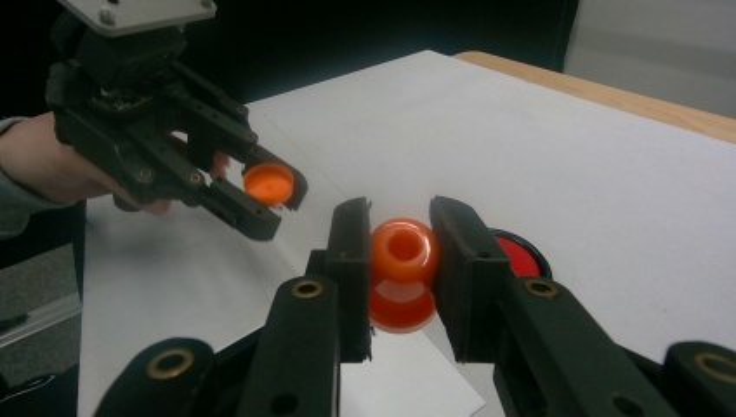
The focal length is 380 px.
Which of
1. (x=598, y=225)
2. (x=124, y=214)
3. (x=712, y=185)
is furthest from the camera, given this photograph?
(x=124, y=214)

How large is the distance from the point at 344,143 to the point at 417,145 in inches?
2.94

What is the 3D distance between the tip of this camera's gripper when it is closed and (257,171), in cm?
11.9

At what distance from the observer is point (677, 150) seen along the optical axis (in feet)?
1.059

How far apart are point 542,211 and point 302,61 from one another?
1.432 ft

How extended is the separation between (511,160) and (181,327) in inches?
11.29

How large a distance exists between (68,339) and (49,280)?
314mm

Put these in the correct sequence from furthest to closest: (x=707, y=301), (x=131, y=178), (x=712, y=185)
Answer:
(x=712, y=185), (x=707, y=301), (x=131, y=178)

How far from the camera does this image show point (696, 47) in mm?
1257

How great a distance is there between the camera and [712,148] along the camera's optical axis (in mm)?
321

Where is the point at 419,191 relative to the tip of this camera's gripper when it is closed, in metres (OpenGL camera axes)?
(0.034, 0.020, -0.199)

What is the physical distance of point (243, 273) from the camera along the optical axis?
25.9 cm

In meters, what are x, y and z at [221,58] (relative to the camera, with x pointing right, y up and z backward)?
(-0.195, 0.200, -0.501)

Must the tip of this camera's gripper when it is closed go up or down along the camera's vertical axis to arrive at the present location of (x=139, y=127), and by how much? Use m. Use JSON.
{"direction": "up", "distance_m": 0.048}

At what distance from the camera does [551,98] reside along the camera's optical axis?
0.427m

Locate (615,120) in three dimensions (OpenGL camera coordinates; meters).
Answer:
(0.248, 0.087, -0.374)

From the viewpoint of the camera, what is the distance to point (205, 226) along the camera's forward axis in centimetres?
30.3

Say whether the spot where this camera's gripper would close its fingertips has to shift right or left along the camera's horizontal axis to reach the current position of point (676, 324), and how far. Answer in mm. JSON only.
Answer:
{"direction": "right", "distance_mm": 154}

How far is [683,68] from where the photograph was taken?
1308mm

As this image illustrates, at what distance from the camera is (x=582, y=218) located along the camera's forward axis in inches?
10.58

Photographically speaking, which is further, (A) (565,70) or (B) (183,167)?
(A) (565,70)

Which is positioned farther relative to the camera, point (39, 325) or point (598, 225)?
point (39, 325)

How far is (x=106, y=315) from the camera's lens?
0.789ft

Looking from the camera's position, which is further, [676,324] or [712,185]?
[712,185]

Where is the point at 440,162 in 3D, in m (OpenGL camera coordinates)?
(0.066, 0.041, -0.344)

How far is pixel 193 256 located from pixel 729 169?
0.420 meters

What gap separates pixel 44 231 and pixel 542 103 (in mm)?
1429
